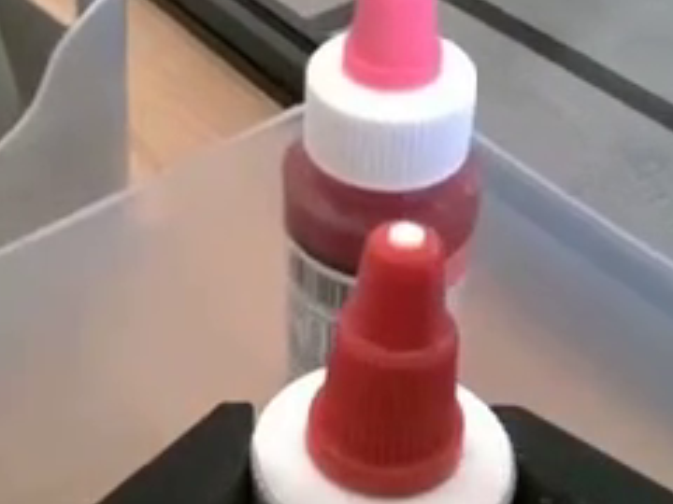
Could you estimate how far the spot at pixel column 382, row 152 is from the camera? Tell me briefly.
It's 0.141 metres away.
What's the camera depth reading for the spot at pixel column 51, row 124? Tell me briefly.
It's roughly 0.198 metres from the lens.
I'd like the distance from the camera to the spot at pixel column 116, row 177. Tell me briefly.
Approximately 0.225 metres.
Where along the depth axis is the spot at pixel column 239, row 228, counting from the camera? Tell me briefly.
Depth: 0.197 metres.
